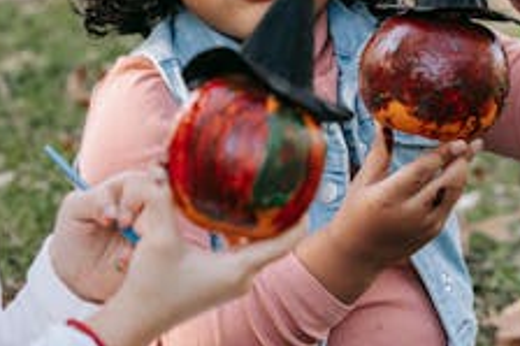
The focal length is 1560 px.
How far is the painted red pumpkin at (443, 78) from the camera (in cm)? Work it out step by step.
Endpoints: (359, 78), (509, 78)
Actual span ≈ 20.3 cm
Span in pixels = 509 - 359 = 150 px
Depth = focal length * actual span / span in pixels = 1560 * 20.3 / 150 = 211.1 cm
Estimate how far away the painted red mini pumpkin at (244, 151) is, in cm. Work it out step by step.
Endpoints: (174, 127), (315, 197)
Actual span ≈ 17.3 cm
Span in pixels = sqrt((315 - 174)^2 + (197 - 127)^2) = 157 px
Depth = focal length * actual span / span in pixels = 1560 * 17.3 / 157 = 171.9 cm
